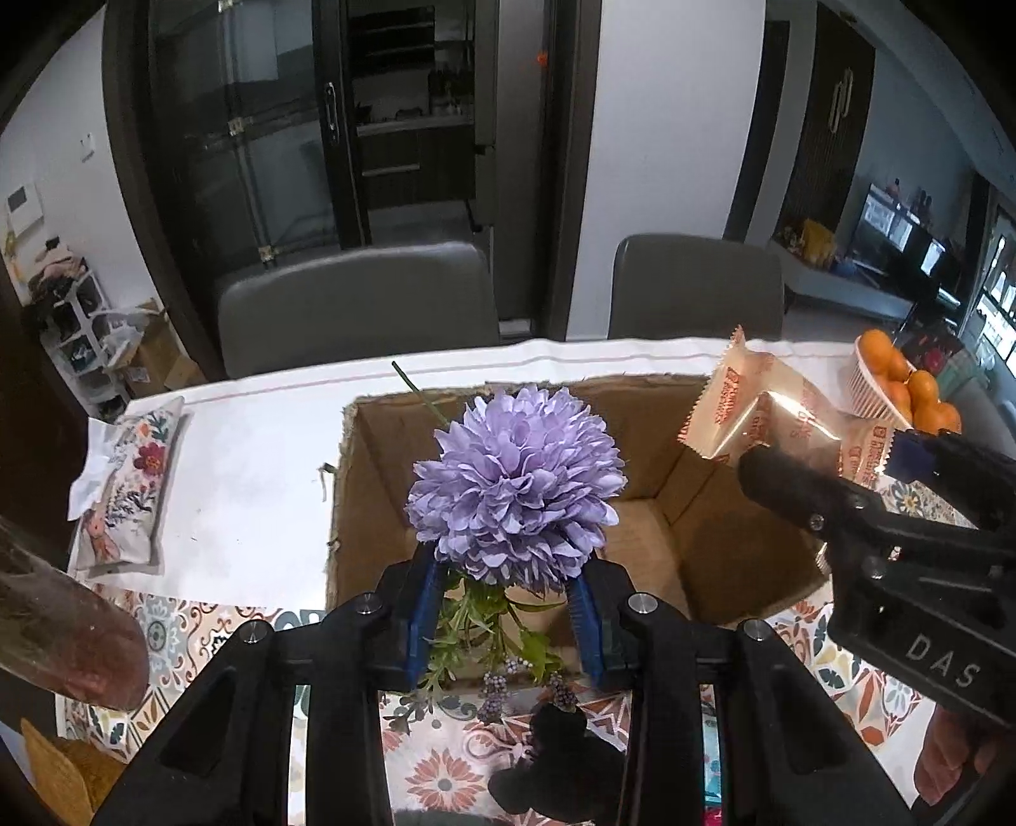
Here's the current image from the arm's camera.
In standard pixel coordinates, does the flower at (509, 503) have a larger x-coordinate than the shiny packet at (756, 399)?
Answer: no
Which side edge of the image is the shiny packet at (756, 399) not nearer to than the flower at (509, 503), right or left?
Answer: left
